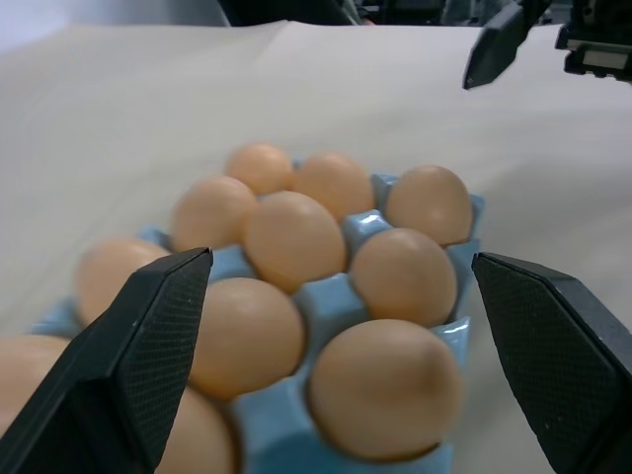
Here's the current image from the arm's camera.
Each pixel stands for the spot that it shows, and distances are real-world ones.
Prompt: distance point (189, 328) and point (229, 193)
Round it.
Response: Around 4 inches.

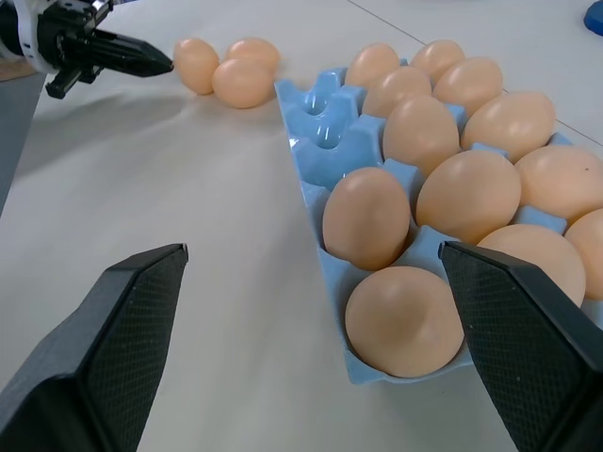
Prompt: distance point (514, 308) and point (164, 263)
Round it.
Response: Around 3 inches.

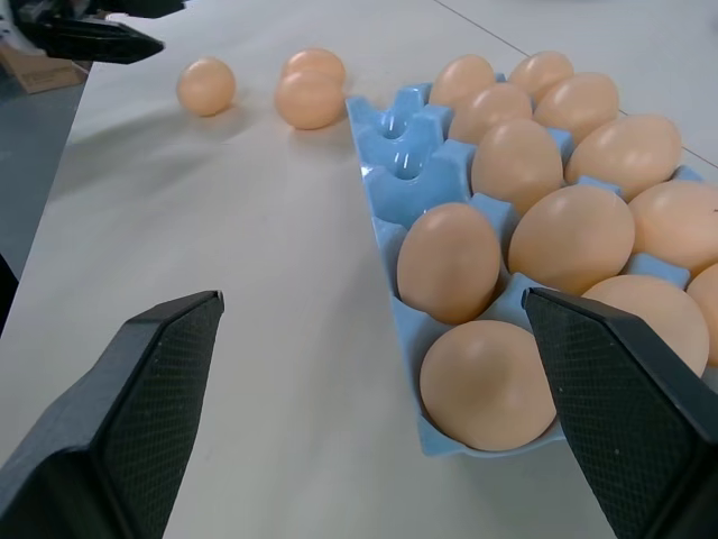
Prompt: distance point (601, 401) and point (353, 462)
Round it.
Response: Around 4 inches.

